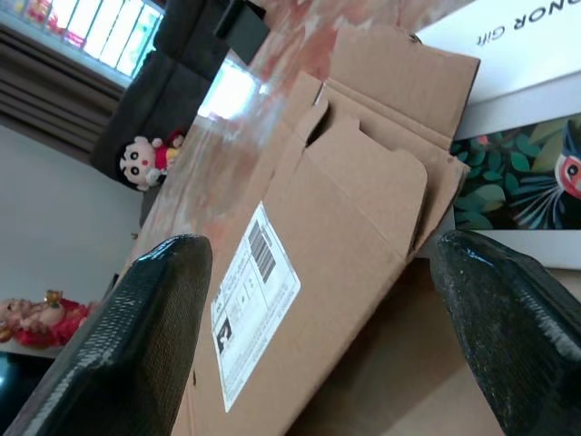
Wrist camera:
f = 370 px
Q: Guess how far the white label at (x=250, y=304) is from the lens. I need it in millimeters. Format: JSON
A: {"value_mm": 218}
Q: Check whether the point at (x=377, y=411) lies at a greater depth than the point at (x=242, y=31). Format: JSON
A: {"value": false}
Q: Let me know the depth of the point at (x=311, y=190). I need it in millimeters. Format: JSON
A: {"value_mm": 191}
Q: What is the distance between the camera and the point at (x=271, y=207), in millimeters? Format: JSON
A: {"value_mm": 233}
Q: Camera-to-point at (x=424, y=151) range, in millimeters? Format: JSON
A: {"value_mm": 134}
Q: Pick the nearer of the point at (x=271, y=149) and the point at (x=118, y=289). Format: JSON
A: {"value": "point at (x=118, y=289)"}
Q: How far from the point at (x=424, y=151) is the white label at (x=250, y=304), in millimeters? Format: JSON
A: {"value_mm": 134}
